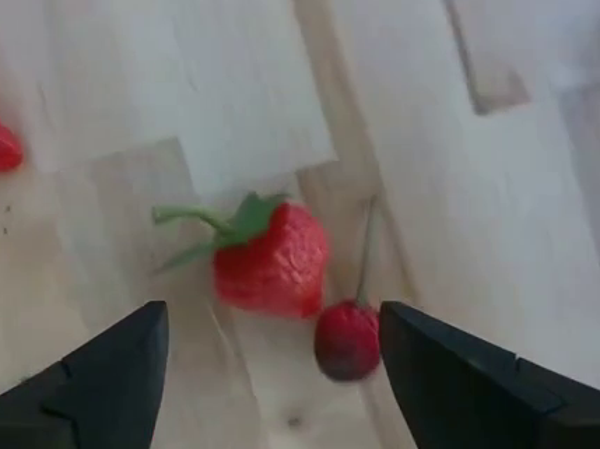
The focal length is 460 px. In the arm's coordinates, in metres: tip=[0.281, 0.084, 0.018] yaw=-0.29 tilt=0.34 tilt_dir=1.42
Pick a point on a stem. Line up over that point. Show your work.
Stem: at (371, 221)
Spot straight below the gripper: (284, 316)
Offset right in the picture ≈ 0.027 m
Offset up in the picture ≈ 0.025 m
Picture right, in the arm's axes = (cos(yaw), sin(yaw)) = (cos(-0.29), sin(-0.29)) = (0.958, -0.286)
Picture up, in the arm's axes = (-sin(yaw), cos(yaw)) = (0.286, 0.958)
Move = offset right × picture right + offset up × picture up = 0.027 × (0.958, -0.286) + 0.025 × (0.286, 0.958) = (0.033, 0.016) m
Target = tip + move = (0.281, 0.084) + (0.033, 0.016) = (0.314, 0.100) m
Distance to move = √(0.033² + 0.016²) = 0.037 m
Already lined up (within 0.02 m)? 0.037 ≥ 0.02, so no
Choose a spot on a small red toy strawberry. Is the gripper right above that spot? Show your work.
Small red toy strawberry: at (267, 246)
Spot straight below the gripper: (284, 316)
Offset right in the picture ≈ -0.004 m
Offset up in the picture ≈ 0.018 m
Picture right, in the arm's axes = (cos(yaw), sin(yaw)) = (cos(-0.29), sin(-0.29)) = (0.958, -0.286)
Picture up, in the arm's axes = (-sin(yaw), cos(yaw)) = (0.286, 0.958)
Move = offset right × picture right + offset up × picture up = -0.004 × (0.958, -0.286) + 0.018 × (0.286, 0.958) = (0.001, 0.018) m
Target = tip + move = (0.281, 0.084) + (0.001, 0.018) = (0.282, 0.102) m
Distance to move = √(0.001² + 0.018²) = 0.018 m
Lined up (within 0.02 m)? 0.018 < 0.02, so yes
